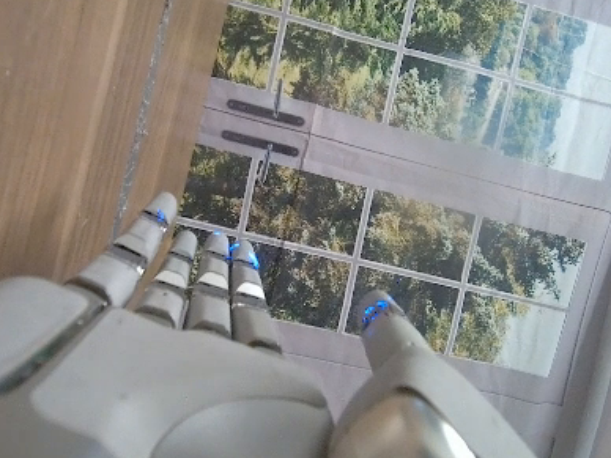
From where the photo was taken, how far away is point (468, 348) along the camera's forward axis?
65.2 centimetres

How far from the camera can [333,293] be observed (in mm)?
603

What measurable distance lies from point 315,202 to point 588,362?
57.2cm

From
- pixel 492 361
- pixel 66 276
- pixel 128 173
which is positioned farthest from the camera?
pixel 492 361

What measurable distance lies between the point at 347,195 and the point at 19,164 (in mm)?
496

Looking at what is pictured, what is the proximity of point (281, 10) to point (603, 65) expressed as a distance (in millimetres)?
560

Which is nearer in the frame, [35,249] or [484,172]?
[35,249]

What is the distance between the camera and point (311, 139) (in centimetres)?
59.3

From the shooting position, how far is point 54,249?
19.9cm

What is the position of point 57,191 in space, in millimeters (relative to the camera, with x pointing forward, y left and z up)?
(189, 142, 20)

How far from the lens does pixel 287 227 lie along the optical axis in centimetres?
58.7

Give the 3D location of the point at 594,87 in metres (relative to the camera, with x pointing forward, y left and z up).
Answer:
(0.672, -0.492, 0.223)

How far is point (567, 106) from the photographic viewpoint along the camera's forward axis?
666 millimetres

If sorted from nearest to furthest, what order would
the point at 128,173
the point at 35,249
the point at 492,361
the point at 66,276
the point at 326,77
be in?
the point at 35,249 → the point at 66,276 → the point at 128,173 → the point at 326,77 → the point at 492,361

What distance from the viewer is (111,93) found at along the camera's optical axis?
0.758 feet

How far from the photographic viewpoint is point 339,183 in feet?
1.978

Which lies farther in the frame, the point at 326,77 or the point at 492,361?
the point at 492,361

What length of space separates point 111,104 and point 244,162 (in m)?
0.341

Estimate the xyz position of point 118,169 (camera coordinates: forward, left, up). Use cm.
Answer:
(27.1, 15.0, 4.4)

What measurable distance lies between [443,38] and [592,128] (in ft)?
0.991

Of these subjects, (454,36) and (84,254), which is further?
(454,36)

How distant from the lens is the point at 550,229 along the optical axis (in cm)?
66.9

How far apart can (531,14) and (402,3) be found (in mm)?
222
